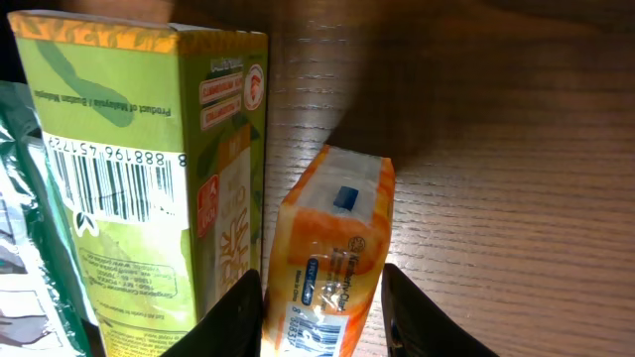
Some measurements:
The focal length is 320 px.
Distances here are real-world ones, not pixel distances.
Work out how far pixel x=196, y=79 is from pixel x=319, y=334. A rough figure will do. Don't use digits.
seven centimetres

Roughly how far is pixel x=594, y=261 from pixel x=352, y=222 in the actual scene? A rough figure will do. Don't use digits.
ten centimetres

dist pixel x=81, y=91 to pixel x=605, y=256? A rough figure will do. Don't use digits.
sixteen centimetres

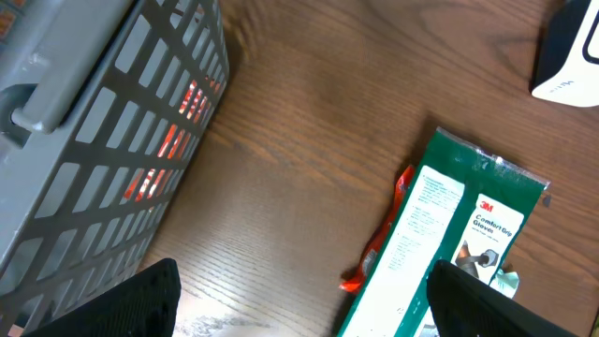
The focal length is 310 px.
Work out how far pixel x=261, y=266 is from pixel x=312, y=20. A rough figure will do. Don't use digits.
thirty-one centimetres

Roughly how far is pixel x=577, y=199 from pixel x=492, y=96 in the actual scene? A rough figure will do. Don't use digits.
seventeen centimetres

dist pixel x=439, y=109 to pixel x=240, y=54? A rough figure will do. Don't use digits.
twenty-six centimetres

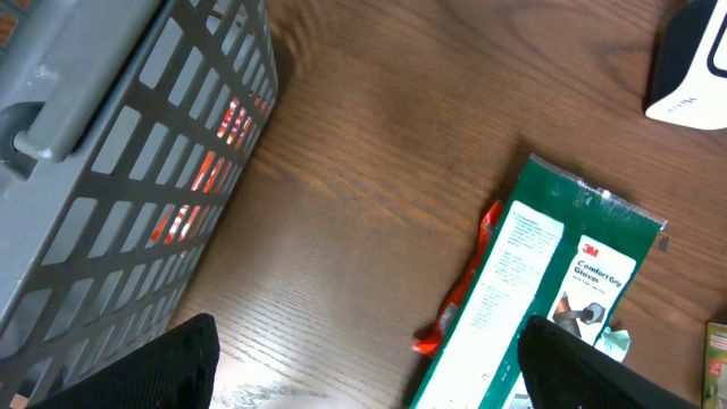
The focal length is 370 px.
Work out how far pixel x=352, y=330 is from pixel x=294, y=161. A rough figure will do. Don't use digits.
eighteen centimetres

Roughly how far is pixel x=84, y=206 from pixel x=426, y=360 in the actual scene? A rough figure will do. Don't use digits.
thirty-two centimetres

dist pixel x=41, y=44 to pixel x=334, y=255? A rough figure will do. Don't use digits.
twenty-nine centimetres

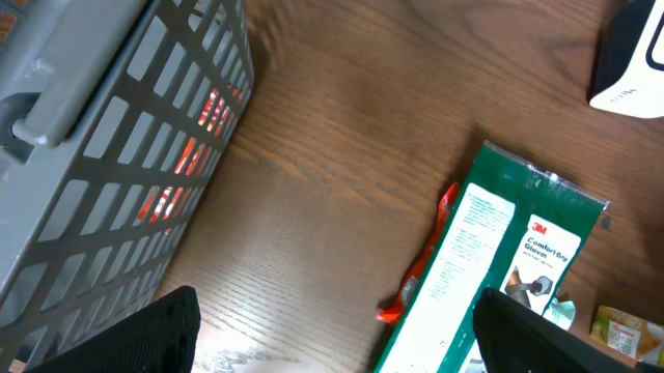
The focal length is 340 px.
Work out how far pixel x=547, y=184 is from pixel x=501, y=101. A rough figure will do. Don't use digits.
eleven centimetres

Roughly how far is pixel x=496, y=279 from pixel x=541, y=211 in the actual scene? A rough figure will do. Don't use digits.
eight centimetres

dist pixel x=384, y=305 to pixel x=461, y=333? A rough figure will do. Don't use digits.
eight centimetres

